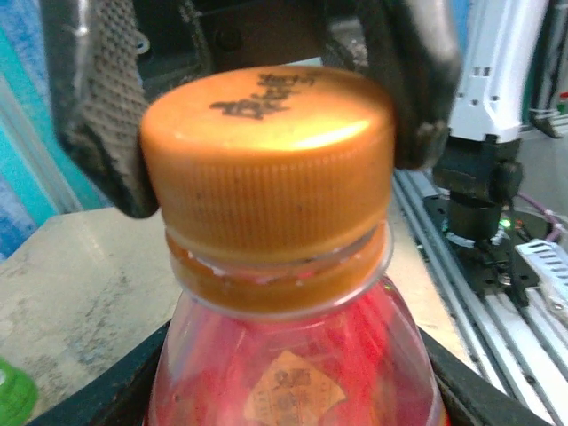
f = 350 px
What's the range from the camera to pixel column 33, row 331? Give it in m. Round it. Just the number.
0.46
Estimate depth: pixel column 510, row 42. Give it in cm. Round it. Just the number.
32
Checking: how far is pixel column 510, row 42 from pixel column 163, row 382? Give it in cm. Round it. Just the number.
39
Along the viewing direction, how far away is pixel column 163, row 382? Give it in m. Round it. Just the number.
0.07
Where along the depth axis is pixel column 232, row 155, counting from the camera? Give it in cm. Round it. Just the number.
4
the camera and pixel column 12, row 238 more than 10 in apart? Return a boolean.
True
